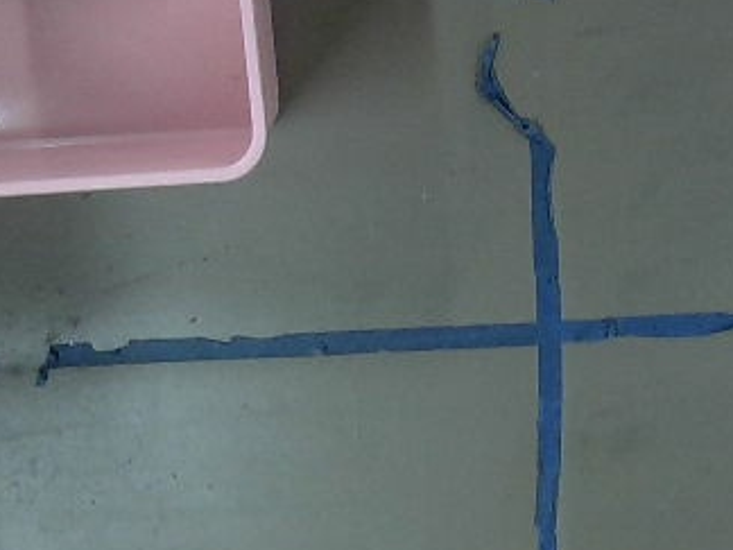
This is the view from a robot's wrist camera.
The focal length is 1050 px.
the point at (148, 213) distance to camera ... 428 mm
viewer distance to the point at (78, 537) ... 457 mm
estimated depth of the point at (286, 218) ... 426 mm
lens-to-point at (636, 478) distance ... 442 mm
